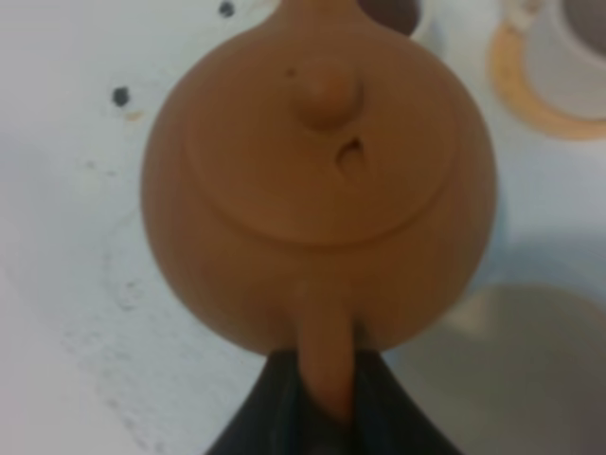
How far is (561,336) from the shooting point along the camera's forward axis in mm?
218

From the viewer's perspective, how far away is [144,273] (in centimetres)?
22.9

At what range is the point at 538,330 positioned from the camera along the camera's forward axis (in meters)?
0.22

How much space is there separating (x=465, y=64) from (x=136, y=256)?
0.16 meters

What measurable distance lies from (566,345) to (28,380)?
0.20 metres

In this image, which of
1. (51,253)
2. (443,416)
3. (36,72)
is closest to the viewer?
(443,416)

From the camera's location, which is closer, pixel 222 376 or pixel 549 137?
pixel 222 376

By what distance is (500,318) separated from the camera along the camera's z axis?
22.1 centimetres

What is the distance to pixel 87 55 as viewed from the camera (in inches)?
10.26

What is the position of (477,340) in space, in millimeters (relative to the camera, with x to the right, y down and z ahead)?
(65, 42, 219)

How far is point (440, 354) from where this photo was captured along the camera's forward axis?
217mm

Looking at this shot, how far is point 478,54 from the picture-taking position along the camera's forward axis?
0.26 meters

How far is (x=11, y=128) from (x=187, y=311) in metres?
0.11

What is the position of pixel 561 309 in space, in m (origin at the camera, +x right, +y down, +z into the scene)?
(0.097, 0.031, 0.222)

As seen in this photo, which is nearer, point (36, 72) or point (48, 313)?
point (48, 313)

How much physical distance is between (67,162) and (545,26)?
19.9 centimetres

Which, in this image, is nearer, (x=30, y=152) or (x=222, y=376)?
(x=222, y=376)

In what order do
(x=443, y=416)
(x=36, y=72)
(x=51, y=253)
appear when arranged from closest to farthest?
1. (x=443, y=416)
2. (x=51, y=253)
3. (x=36, y=72)

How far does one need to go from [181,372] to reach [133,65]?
136 millimetres

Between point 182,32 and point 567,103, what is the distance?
0.17 meters

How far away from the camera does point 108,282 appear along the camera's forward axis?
228mm

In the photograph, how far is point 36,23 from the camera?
0.875ft

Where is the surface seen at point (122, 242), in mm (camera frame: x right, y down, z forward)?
(-73, 6, 233)
